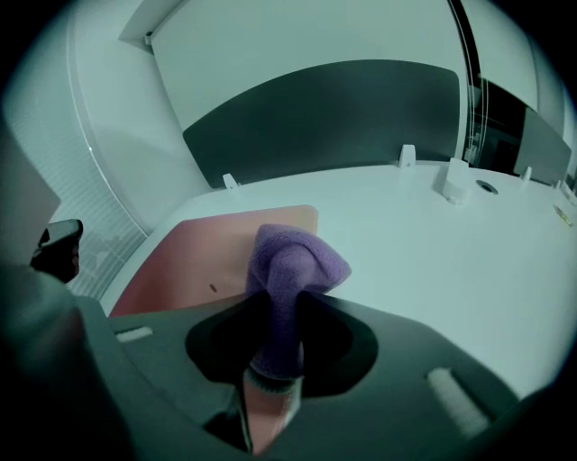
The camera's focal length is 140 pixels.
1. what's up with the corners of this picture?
they're dark, from lens vignetting
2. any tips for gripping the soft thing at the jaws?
pinch it firmly through a thick fold so it doesn't slip out.
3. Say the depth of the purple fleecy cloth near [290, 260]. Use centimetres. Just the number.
10.0
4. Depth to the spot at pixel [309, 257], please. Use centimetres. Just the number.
10.2
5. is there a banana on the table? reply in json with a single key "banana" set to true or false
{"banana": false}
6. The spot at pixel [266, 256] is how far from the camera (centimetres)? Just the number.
10.7
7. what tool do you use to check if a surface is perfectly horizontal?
a spirit level
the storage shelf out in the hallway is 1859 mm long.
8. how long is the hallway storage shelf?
1859 mm
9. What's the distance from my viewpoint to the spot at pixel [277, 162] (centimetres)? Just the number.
36.3
